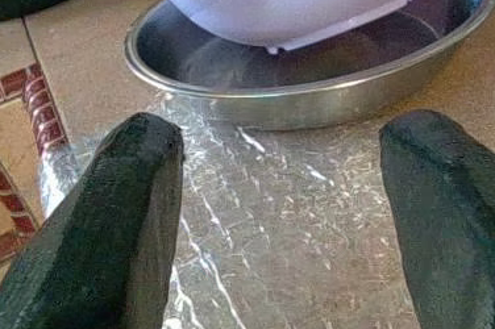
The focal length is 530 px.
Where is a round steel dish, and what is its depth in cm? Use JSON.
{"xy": [320, 69], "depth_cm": 24.1}
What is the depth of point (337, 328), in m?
0.139
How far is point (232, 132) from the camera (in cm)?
22.5
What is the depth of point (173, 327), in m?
0.153
